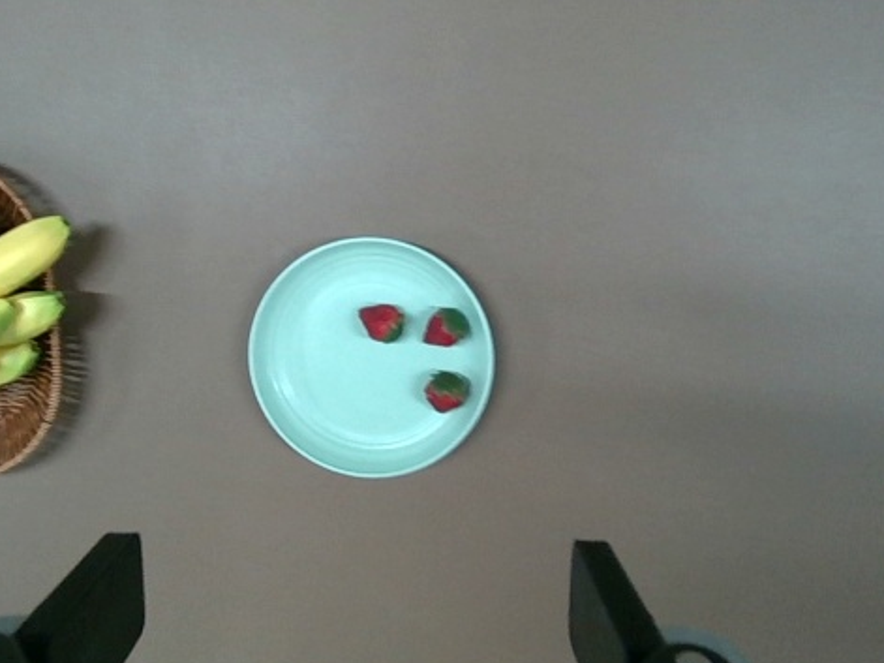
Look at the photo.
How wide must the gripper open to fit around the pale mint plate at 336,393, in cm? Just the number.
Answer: 20.0
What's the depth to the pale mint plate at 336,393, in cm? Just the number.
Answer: 62.0
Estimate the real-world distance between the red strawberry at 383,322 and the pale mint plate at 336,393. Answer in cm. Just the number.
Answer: 8.3
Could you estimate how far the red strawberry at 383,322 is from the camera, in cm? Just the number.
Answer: 58.2
